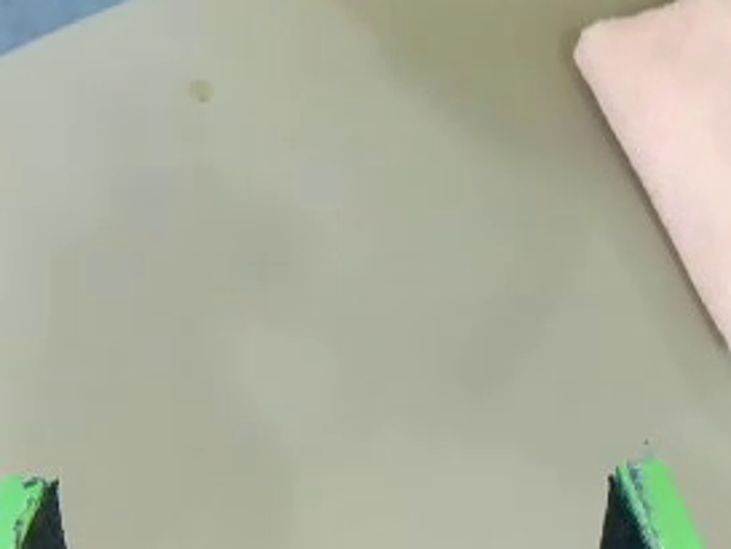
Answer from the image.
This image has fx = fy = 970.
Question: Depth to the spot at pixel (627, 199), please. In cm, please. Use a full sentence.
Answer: Measured from the camera, the spot at pixel (627, 199) is 71.2 cm away.

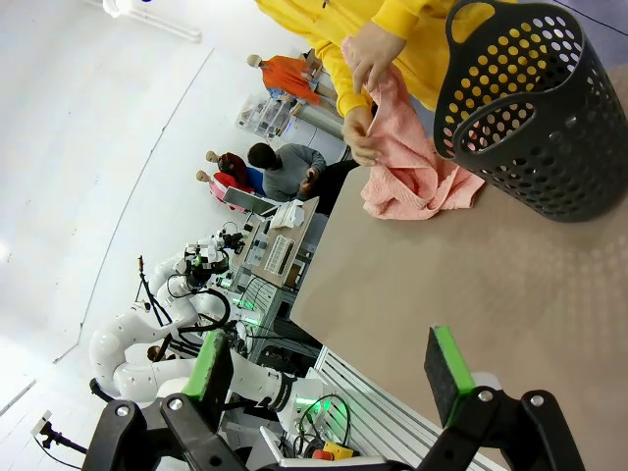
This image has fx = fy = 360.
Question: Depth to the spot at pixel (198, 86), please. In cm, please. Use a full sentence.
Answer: Measured from the camera, the spot at pixel (198, 86) is 405.8 cm away.

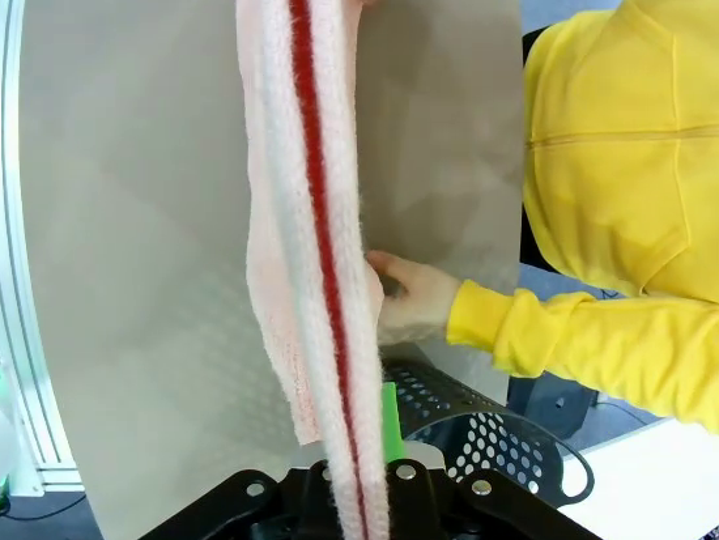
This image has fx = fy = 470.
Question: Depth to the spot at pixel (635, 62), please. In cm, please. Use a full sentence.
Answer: Measured from the camera, the spot at pixel (635, 62) is 38.9 cm away.

